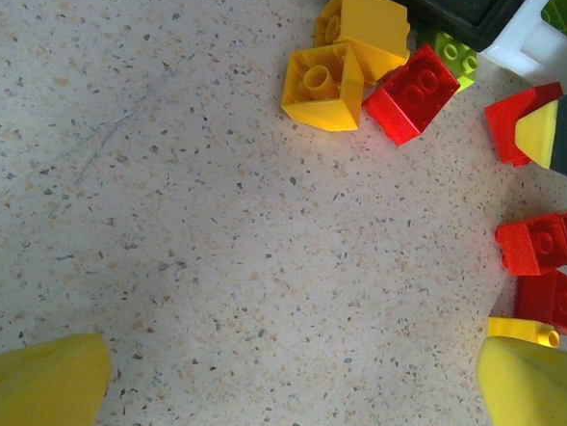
[INFO] the spot at <270, 47> depth (centimeters): 19.7
[INFO] camera range to the spot at <293, 49> (centimeters): 20.1
[INFO] distance camera to the spot at <464, 326> (centimeters): 21.3
[INFO] Euclidean the spot at <548, 235>–the spot at <464, 326> (centimeters): 7.5
[INFO] sensor-to-spot at <365, 275> distance (centimeters): 19.5
[INFO] estimated depth of the spot at <548, 235> (centimeters): 22.0
[INFO] depth to the spot at <171, 326> (centimeters): 15.6
[INFO] camera-to-spot at <472, 209> distance (centimeters): 23.0
